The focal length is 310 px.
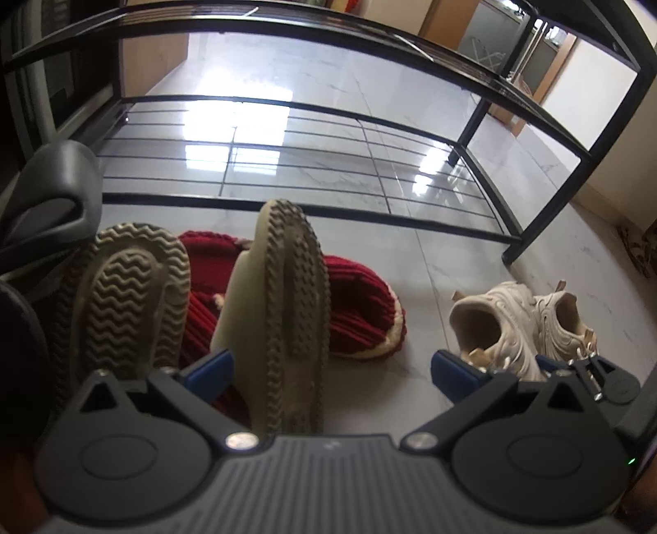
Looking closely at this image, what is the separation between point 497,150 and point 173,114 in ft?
3.098

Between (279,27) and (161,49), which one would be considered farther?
(161,49)

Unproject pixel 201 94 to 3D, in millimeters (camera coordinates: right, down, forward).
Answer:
(-249, -363, 474)

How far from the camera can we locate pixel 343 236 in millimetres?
405

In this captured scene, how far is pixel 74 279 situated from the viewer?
164 mm

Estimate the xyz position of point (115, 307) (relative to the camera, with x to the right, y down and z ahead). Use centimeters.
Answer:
(-15.0, 1.9, 17.5)

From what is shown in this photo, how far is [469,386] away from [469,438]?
51 mm

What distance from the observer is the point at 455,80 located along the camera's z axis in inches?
8.84

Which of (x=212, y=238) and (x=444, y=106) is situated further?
(x=444, y=106)

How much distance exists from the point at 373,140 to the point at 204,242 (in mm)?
436

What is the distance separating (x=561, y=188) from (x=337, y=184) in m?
0.361

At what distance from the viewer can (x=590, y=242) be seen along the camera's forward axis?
717mm

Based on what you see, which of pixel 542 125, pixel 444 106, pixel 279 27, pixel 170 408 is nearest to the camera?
pixel 170 408

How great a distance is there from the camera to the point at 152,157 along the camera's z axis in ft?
1.316

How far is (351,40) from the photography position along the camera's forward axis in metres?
0.196

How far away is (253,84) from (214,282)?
621 millimetres

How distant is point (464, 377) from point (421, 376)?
9.01 inches

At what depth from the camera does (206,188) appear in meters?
0.392

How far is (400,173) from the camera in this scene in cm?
53.8

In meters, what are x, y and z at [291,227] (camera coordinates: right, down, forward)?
(-0.028, -0.039, 0.217)

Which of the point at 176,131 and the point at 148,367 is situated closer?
the point at 148,367

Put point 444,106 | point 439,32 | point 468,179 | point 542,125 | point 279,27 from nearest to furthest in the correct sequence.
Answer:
point 279,27, point 542,125, point 468,179, point 444,106, point 439,32

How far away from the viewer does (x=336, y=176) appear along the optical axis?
0.481 m
